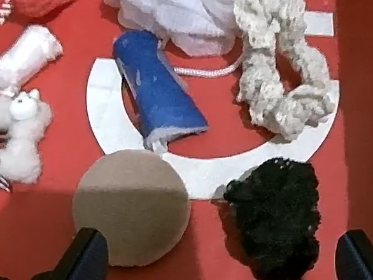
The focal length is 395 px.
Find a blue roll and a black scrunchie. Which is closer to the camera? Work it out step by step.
Blue roll: at (161, 90), depth ≈ 18.4 cm
Black scrunchie: at (276, 214), depth ≈ 13.8 cm
Depths: 13.8 < 18.4
Closer: black scrunchie
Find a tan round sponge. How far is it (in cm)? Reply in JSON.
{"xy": [130, 208], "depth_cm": 16.3}
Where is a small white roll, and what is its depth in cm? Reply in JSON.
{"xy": [25, 58], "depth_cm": 20.0}
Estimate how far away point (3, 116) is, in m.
0.187
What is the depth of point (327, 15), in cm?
23.1
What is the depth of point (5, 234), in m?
0.165
